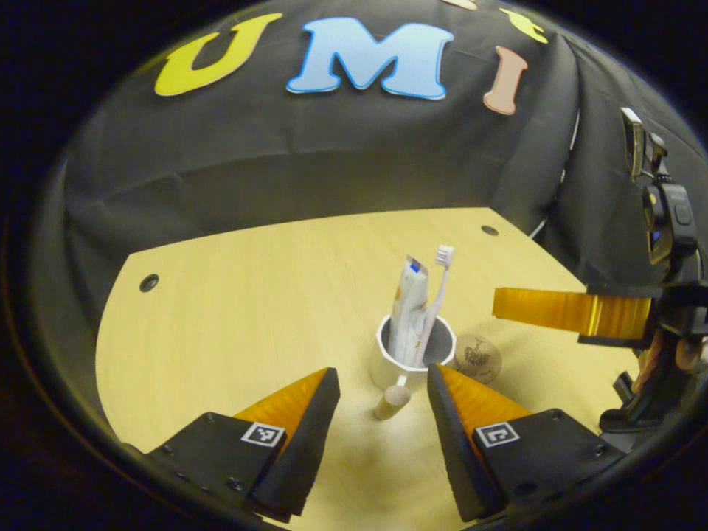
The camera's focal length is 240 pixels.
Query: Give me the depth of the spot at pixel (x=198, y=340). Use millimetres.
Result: Close to 290 mm.
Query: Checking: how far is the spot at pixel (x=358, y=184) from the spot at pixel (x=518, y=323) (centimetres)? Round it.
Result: Around 54 cm.
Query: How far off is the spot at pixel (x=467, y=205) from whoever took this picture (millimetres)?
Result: Approximately 729 mm.
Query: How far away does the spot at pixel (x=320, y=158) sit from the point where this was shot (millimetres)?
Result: Approximately 530 mm.
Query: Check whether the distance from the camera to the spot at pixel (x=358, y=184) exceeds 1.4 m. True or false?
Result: False
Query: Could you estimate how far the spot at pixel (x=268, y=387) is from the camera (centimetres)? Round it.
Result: The camera is 25 cm from the spot at pixel (x=268, y=387).
